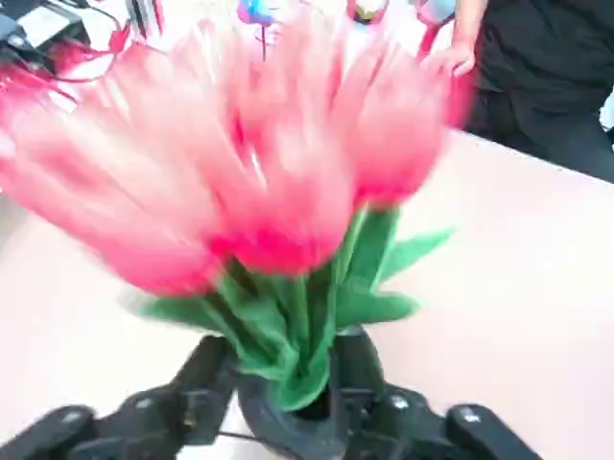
The extra depth of the person near 537,86 over pixel 468,175 is 37 cm.
Checking pixel 537,210 against pixel 513,348, the farther from the camera turns out to be pixel 537,210.
A string stretched from pixel 513,348 to the person near 537,86 would measure 79 cm.
Pixel 81,38 appears at a camera distance of 58 cm.
The range from the camera to pixel 570,442 is 42 cm.
In the real scene, pixel 537,210 and pixel 570,442 are separated by 32 cm, point to point.
